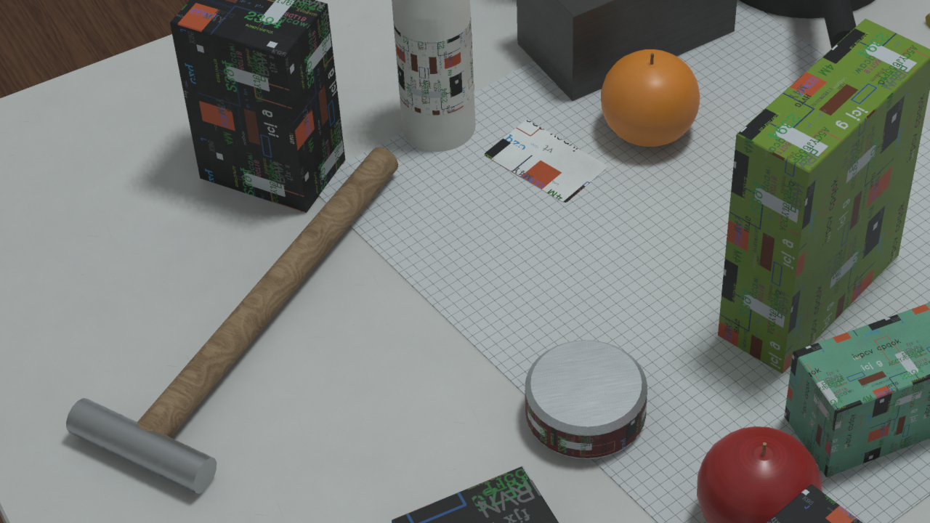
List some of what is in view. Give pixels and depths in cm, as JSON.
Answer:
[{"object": "box", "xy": [261, 96], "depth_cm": 141.9}]

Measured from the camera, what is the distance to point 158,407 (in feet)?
4.371

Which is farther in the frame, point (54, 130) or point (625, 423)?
point (54, 130)

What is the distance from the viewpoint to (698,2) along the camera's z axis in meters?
1.573

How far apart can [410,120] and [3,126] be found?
34.3cm

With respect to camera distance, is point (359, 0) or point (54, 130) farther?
point (359, 0)

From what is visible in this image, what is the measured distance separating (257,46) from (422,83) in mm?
155

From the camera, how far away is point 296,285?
1.424m

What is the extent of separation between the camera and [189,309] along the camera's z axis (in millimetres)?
1430

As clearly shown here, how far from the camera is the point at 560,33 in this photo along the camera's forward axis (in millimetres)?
1536

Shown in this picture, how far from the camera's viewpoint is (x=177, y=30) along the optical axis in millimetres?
1410

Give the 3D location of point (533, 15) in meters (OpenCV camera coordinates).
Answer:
(0.057, -0.202, 1.569)

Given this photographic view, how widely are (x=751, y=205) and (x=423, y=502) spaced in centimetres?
30.0

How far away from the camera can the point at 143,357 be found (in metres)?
1.399

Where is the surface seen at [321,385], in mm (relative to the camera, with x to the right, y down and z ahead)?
(-104, 89, 1375)

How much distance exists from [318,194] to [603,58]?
260 mm

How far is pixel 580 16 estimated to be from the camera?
1508 millimetres
